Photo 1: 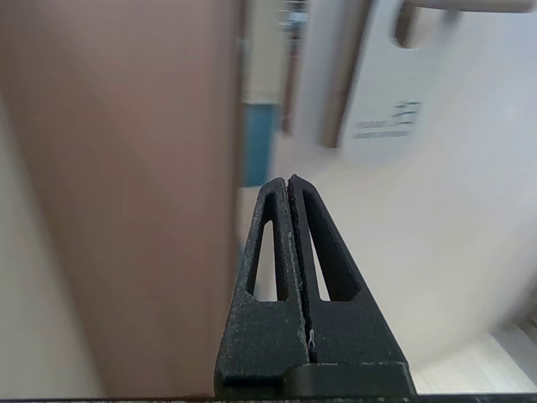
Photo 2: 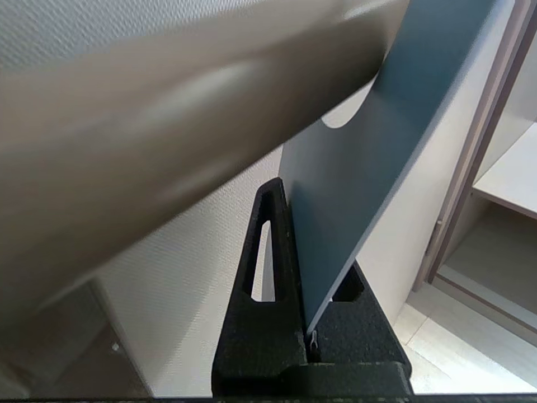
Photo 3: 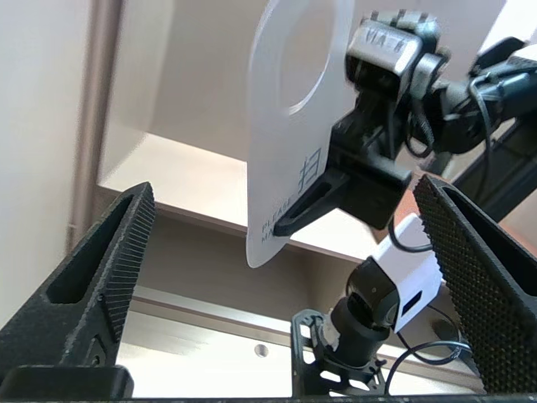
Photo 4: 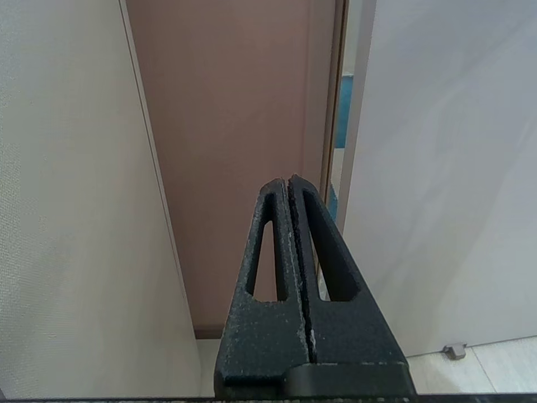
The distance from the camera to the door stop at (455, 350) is 84.4 cm.
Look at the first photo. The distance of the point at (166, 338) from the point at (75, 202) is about 42.0 cm.
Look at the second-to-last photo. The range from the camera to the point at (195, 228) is 145.7 cm.
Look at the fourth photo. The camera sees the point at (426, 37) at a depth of 45.3 cm.
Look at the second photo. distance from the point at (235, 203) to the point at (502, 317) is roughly 111.4 cm
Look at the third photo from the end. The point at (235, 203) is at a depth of 22.9 cm.
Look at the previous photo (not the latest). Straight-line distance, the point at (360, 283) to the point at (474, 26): 110.8 cm.
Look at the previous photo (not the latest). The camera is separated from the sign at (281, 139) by 20.9 cm.
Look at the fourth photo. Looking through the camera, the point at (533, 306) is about 80.4 cm away.
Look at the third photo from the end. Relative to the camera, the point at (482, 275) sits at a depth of 112.6 cm.
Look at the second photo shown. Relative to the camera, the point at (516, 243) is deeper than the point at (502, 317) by 15.8 cm.
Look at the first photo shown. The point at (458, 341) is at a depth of 111.6 cm.
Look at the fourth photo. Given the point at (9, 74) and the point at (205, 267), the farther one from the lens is the point at (205, 267).
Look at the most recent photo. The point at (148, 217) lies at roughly 50.5 cm from the camera.
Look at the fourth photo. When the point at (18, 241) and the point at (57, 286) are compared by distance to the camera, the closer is the point at (18, 241).
